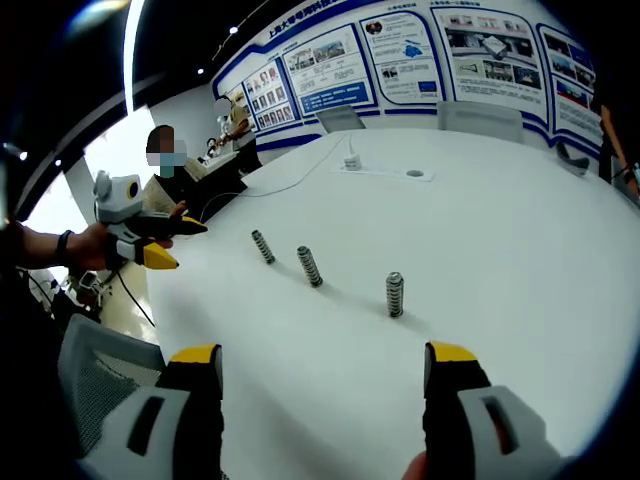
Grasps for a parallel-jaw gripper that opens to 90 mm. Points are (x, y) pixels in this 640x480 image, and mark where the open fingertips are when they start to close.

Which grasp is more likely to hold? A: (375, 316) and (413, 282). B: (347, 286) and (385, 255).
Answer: A

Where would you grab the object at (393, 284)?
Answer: [[375, 298], [414, 297]]

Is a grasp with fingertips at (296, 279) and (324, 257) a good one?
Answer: Yes

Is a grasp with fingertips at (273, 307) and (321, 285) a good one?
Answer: No

